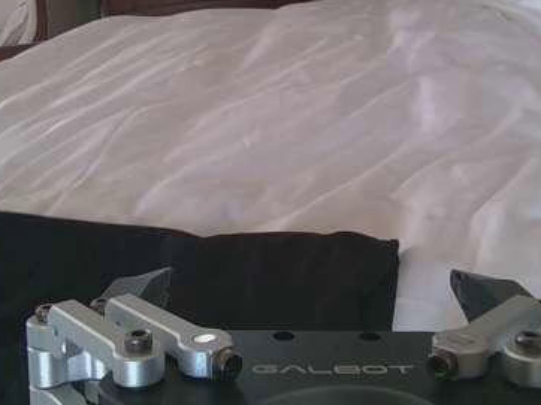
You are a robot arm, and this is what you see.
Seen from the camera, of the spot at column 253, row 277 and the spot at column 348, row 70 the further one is the spot at column 348, row 70.
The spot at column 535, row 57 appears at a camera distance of 0.836 m.
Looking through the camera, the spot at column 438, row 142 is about 0.621 m away.
